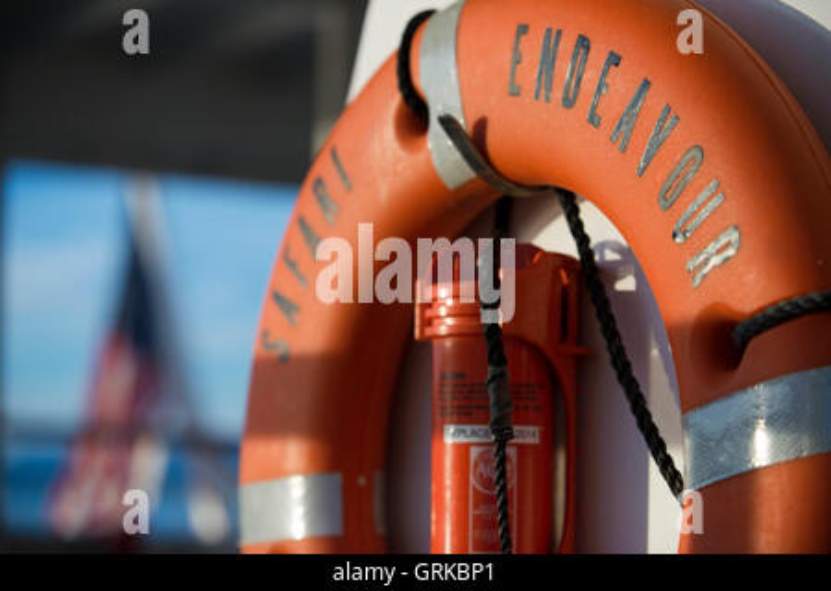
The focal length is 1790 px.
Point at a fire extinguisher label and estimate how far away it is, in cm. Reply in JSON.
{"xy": [490, 499], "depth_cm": 155.2}
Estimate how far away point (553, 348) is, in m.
1.552
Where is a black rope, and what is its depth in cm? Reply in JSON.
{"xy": [497, 383], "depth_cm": 151.7}
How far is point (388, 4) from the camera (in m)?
1.932
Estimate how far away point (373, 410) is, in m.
1.719
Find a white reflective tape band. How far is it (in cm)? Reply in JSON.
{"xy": [292, 508], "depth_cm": 167.7}
